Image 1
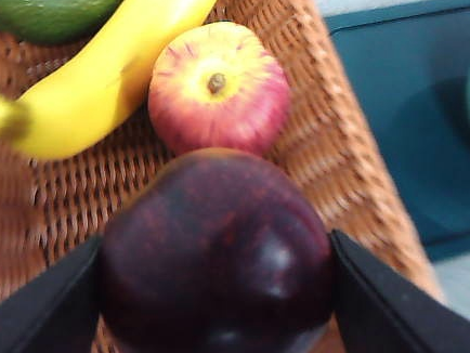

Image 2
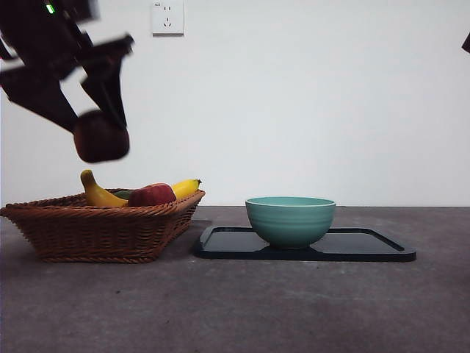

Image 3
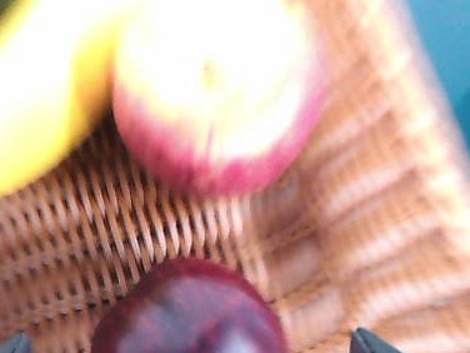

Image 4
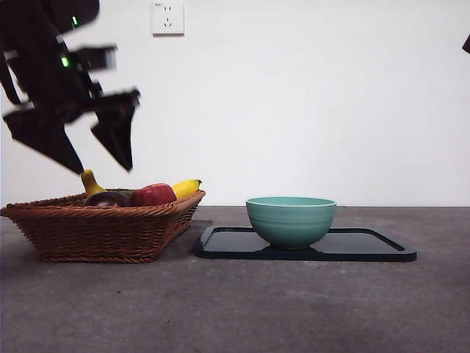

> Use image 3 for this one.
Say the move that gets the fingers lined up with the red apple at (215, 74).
right 0.6 cm, up 5.0 cm
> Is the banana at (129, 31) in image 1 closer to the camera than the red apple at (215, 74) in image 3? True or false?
false
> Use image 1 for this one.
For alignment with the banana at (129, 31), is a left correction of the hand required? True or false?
true
